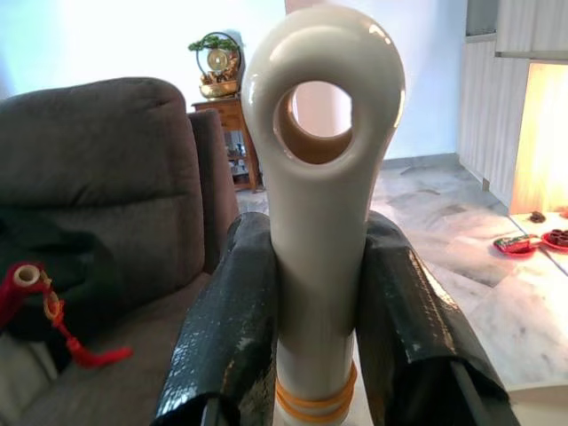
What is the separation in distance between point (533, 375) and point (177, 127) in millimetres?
1181

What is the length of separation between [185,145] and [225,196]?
154 millimetres

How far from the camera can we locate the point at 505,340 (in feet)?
3.866

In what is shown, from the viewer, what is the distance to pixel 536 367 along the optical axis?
1071mm

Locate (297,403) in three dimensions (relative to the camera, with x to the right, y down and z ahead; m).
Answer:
(0.003, 0.050, 0.094)

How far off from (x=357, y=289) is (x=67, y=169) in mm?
828

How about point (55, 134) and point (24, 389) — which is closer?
point (24, 389)

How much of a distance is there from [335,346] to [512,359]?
1.299m

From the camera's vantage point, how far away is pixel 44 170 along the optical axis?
0.758 m

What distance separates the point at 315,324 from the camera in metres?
0.080

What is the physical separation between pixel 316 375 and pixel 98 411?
471 mm

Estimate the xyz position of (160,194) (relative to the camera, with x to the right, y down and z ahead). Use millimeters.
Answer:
(-255, -35, 732)

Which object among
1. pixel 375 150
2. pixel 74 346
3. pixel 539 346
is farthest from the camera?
pixel 539 346

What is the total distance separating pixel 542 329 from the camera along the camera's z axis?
47.13 inches

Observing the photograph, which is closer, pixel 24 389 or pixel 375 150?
pixel 375 150

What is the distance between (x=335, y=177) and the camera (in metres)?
0.063

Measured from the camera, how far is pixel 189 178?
755 millimetres

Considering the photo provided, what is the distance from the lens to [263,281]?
0.065m

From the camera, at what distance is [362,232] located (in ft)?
0.242

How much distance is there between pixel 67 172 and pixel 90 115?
0.129 m

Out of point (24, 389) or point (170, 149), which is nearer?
point (24, 389)

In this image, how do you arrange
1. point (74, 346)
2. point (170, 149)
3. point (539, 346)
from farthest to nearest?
point (539, 346), point (170, 149), point (74, 346)

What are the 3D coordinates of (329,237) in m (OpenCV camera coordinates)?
(0.008, 0.005, 0.069)
